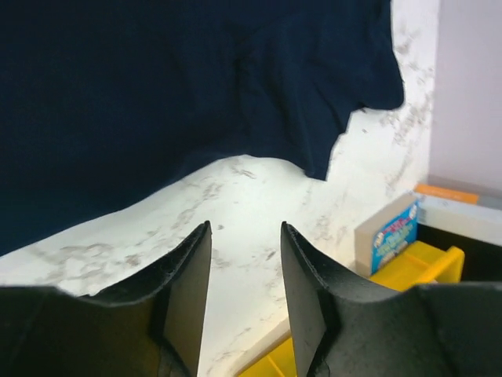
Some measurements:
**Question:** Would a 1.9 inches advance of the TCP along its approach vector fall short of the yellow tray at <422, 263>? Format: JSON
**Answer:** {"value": true}

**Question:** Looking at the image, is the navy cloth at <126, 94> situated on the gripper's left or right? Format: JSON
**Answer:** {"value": "left"}

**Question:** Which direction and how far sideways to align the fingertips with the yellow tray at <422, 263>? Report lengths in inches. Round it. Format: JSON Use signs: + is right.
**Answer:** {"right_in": 9}

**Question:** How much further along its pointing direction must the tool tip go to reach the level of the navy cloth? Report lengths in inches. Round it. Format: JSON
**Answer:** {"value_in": 4}

